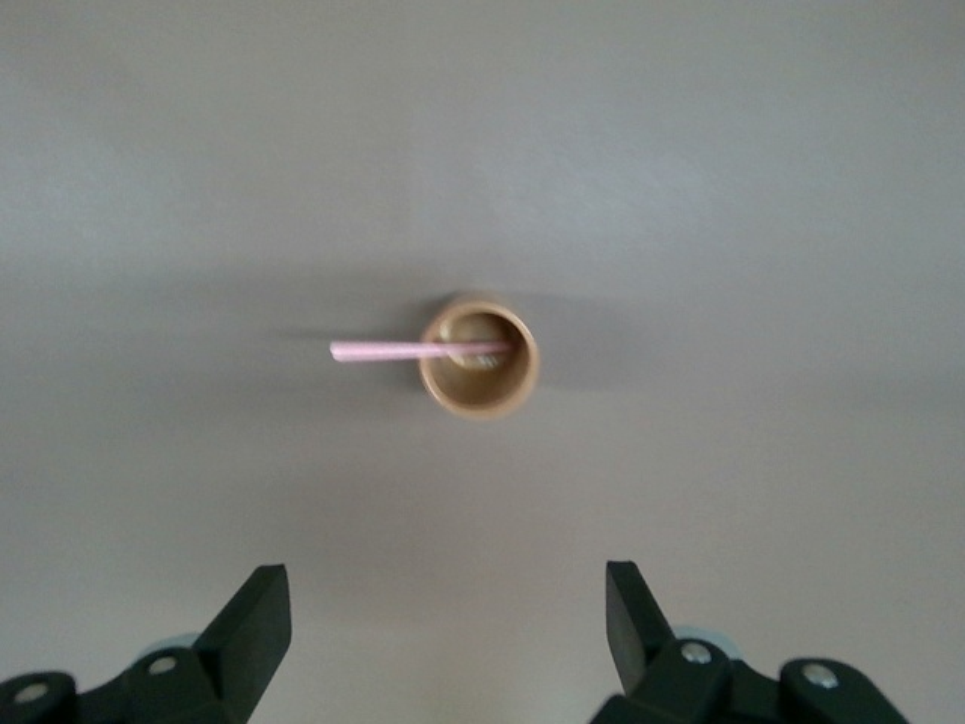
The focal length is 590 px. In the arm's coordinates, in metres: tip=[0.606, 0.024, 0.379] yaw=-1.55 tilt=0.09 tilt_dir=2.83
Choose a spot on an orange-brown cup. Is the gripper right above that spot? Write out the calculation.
Orange-brown cup: at (477, 385)
Spot straight below the gripper: (480, 356)
Gap right in the image ≈ -0.002 m
Gap up in the image ≈ -0.020 m
Image right, in the arm's axes = (cos(yaw), sin(yaw)) = (cos(-1.55), sin(-1.55)) = (0.021, -1.000)
Image up, in the arm's axes = (-sin(yaw), cos(yaw)) = (1.000, 0.021)
Move = gap right · image right + gap up · image up = -0.002 · (0.021, -1.000) + (-0.020) · (1.000, 0.021) = (-0.020, 0.002) m
Goal = tip + move = (0.606, 0.024) + (-0.020, 0.002) = (0.586, 0.026) m
Length of the move = √((-0.020)² + 0.002²) = 0.02010 m
Lined up (within 0.02 m)? 0.02010 ≥ 0.02, so no
